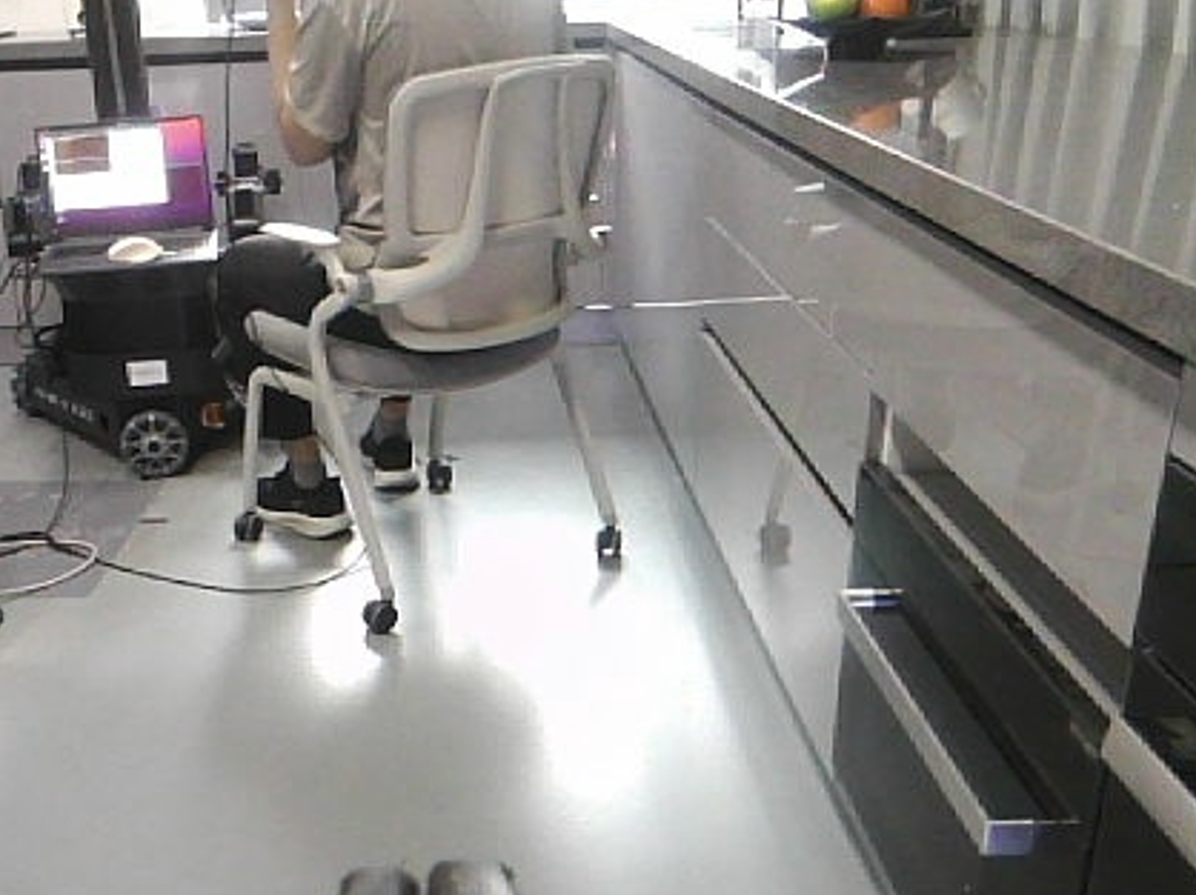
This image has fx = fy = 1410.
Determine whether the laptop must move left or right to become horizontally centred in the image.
right
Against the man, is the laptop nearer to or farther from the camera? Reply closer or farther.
farther
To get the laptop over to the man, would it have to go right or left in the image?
right
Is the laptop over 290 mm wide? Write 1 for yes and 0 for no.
0
